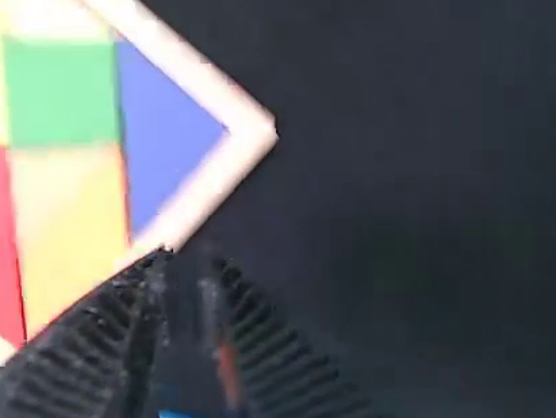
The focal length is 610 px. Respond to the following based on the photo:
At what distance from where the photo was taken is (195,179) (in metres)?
0.20

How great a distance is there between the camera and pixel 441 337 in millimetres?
229

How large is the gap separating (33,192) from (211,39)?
0.07 m

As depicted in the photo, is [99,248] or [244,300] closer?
[244,300]

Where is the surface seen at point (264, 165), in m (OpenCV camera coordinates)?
(-0.005, -0.015, 0.207)

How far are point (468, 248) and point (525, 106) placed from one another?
0.174 feet

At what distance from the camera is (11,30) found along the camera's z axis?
0.18m

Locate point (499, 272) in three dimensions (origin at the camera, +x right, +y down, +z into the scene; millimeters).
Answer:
(78, 22, 230)

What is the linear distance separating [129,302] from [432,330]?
14.4 centimetres

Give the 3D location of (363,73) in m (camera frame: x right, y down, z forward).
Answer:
(0.028, -0.045, 0.209)

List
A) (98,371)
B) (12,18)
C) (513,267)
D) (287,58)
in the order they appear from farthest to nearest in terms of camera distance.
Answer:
(513,267), (287,58), (12,18), (98,371)

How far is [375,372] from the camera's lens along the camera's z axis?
0.23 metres

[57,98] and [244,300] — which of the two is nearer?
[244,300]

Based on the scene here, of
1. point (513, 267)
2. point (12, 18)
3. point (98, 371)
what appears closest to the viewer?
point (98, 371)

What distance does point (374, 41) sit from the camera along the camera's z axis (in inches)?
8.19

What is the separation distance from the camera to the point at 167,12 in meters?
0.19

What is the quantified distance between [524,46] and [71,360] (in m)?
0.19

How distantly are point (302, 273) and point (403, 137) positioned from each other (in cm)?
5.8

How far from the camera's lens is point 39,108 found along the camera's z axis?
18.4cm

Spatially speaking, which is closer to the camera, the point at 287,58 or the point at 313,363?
the point at 313,363

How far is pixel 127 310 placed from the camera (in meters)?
0.11

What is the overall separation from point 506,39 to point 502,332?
10.3cm

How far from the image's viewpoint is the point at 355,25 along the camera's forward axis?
0.675 ft
